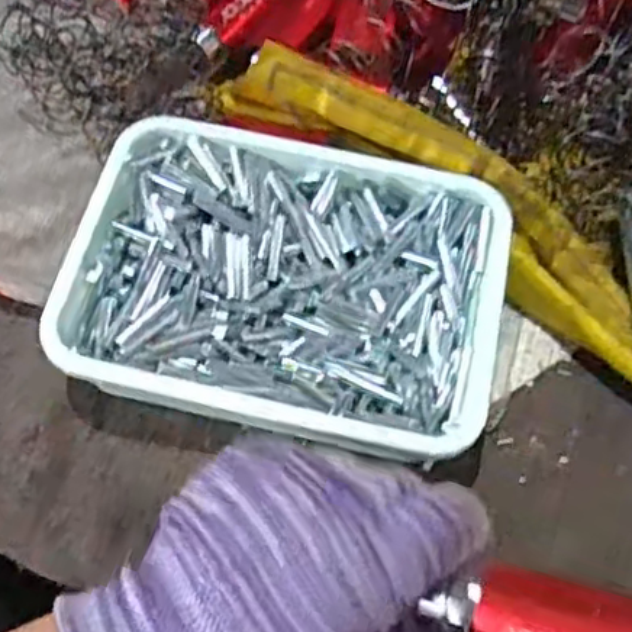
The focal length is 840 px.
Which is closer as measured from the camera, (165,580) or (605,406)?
(165,580)

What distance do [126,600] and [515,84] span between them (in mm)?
307

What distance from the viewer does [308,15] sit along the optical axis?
16.84 inches

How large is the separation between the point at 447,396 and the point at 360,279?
0.066 m

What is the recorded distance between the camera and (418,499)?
262 mm

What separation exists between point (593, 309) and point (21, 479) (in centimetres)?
25.1

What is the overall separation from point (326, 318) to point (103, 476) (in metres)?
0.113

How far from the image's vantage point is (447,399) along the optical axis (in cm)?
33.2

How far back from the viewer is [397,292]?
0.363 m

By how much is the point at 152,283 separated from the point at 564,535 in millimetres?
194

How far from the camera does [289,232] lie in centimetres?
36.6

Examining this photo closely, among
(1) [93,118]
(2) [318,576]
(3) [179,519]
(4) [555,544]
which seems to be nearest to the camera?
(2) [318,576]

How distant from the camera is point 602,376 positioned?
14.70 inches

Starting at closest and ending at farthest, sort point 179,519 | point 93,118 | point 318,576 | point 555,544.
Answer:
1. point 318,576
2. point 179,519
3. point 555,544
4. point 93,118

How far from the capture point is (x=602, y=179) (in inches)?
15.46

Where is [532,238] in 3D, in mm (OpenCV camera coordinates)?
(96, -34, 375)

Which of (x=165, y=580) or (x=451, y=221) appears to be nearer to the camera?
(x=165, y=580)

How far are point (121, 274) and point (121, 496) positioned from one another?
0.090 m

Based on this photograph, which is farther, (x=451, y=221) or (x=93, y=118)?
(x=93, y=118)

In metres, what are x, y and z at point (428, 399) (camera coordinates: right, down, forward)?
(0.044, 0.032, 0.333)

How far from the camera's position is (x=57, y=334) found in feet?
1.063

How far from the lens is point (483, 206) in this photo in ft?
1.187

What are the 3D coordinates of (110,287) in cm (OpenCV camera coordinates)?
(-8.4, -1.2, 34.0)
